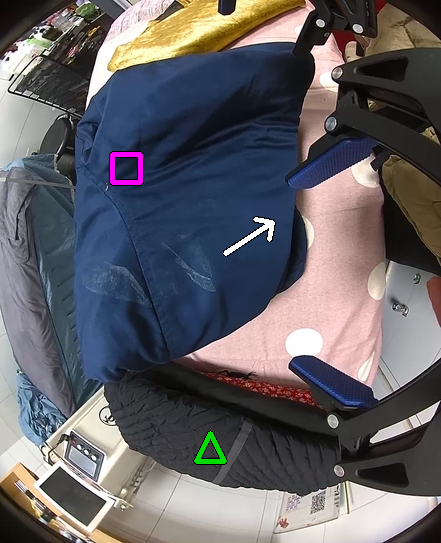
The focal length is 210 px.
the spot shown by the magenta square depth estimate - 16 cm.
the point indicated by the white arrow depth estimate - 24 cm.
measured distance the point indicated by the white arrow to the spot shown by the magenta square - 17 cm.
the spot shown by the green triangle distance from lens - 26 cm.
